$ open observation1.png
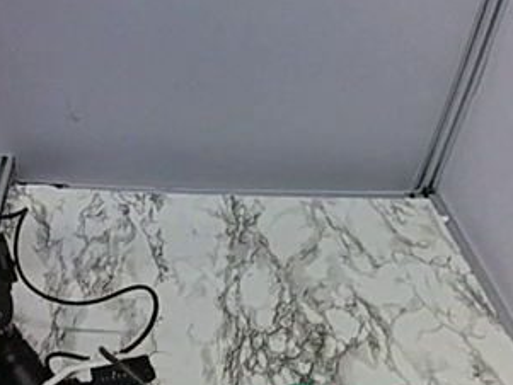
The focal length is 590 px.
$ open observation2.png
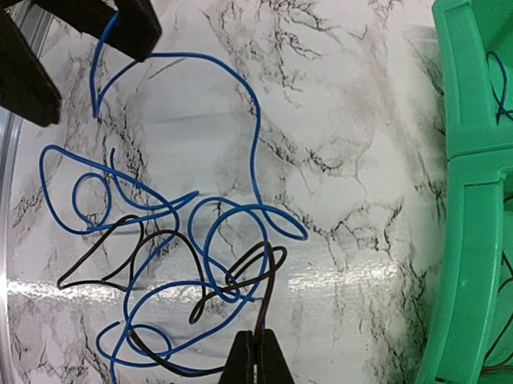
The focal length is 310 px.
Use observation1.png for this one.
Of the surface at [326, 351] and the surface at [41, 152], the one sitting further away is the surface at [41, 152].
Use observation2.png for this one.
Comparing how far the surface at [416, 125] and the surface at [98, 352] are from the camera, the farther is the surface at [416, 125].
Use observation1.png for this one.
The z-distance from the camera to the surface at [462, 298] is 824 millimetres.
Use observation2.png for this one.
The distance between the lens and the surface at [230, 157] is 173 millimetres.
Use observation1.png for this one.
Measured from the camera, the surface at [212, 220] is 873 millimetres away.
